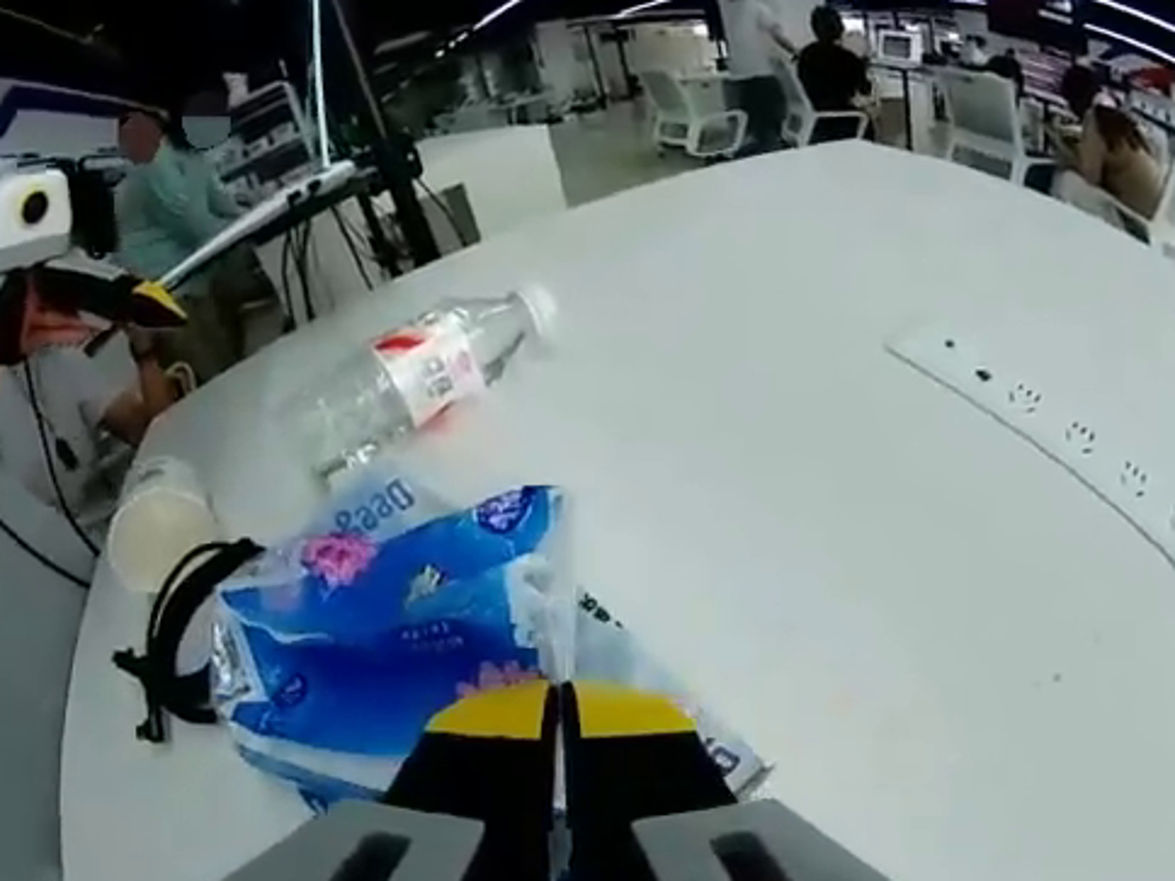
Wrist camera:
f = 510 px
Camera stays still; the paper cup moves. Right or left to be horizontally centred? Right
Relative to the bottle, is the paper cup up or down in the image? Down
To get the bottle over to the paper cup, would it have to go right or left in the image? Left
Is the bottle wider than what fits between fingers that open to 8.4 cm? Nope
